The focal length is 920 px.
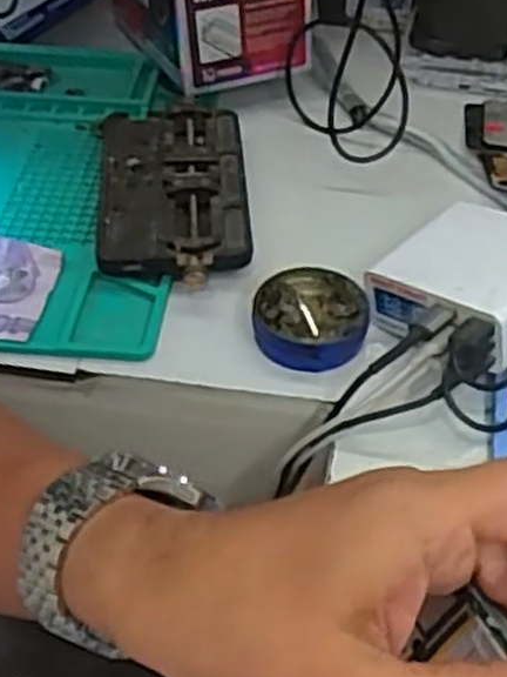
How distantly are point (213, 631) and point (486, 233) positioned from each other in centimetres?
30.4

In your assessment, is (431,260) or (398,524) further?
(431,260)

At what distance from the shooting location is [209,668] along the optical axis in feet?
0.829

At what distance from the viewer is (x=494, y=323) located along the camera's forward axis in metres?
0.432

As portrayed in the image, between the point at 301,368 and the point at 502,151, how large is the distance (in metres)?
0.227

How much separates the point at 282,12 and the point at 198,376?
10.54 inches

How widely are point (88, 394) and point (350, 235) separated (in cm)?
19.4

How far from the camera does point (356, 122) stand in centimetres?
62.7

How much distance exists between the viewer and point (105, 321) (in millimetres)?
501

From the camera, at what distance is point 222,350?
0.494 metres

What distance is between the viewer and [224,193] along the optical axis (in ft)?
1.786

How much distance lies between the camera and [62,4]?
67.1 centimetres

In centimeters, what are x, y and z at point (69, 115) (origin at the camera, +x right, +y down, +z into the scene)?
(-12.4, -15.2, 63.3)

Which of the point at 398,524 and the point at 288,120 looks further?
the point at 288,120

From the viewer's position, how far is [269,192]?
58.8 cm

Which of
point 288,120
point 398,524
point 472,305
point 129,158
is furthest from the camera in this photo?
point 288,120

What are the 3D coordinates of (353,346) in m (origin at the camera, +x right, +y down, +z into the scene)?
(0.052, 0.004, 0.473)

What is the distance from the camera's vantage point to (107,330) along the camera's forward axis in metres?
0.495

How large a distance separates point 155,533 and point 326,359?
0.213 m

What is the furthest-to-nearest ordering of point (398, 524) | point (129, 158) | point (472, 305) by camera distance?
1. point (129, 158)
2. point (472, 305)
3. point (398, 524)

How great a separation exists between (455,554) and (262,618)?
0.182ft

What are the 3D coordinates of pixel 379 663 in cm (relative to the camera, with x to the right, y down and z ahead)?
(3.4, 8.6, 24.5)

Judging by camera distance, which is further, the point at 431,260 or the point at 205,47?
the point at 205,47
